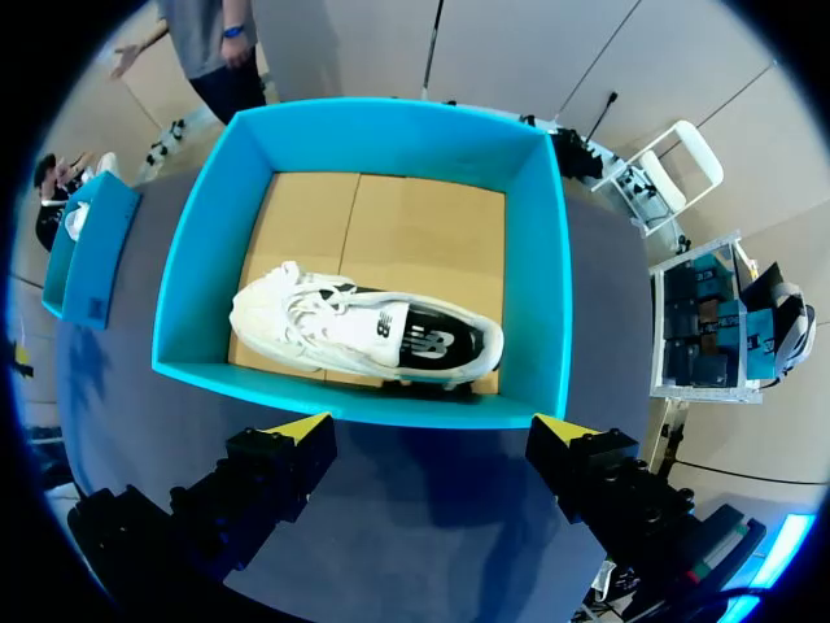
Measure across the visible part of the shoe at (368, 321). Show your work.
True size ≈ 7.0 cm
Edge pixels: (355, 373), (376, 291)
Apparent size = √((376 − 355)² + (373 − 291)²) = 85 px
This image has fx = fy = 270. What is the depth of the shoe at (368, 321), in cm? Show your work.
Distance = focal length × true size / apparent size = 270 × 7.0 / 85 = 22.2 cm
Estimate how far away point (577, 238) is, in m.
0.378
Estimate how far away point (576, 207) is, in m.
0.387
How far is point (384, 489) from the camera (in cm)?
29.2
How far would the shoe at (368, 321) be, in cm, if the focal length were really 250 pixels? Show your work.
Distance = focal length × true size / apparent size = 250 × 7.0 / 85 = 20.6 cm
